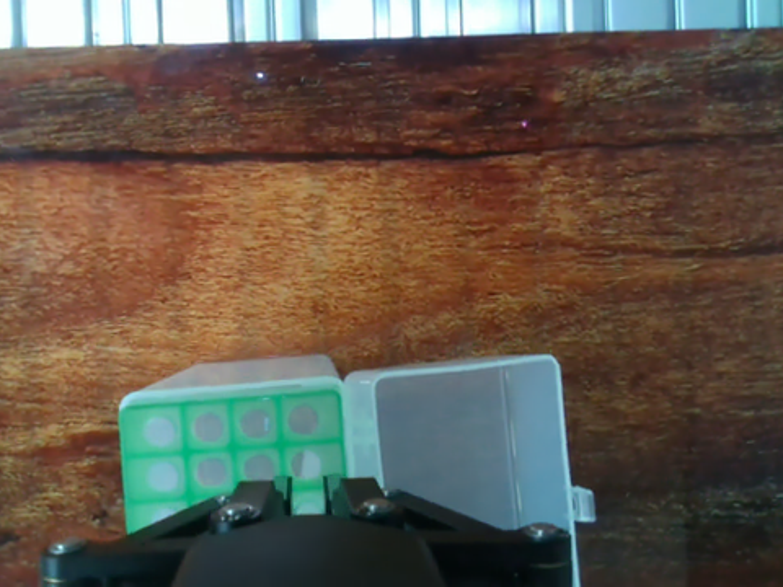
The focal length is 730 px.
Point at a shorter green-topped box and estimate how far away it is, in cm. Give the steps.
Position in the image: (234, 423)
Endpoints: (123, 451), (342, 430)
Size in the image = √((342 - 123)² + (451 - 430)²) = 220 px
Physical size ≈ 8.3 cm
Distance from the camera = focal length × physical size / size in the image = 730 × 8.3 / 220 = 27.5 cm
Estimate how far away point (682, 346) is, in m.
0.41
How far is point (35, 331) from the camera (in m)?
0.41
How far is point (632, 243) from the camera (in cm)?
40.8
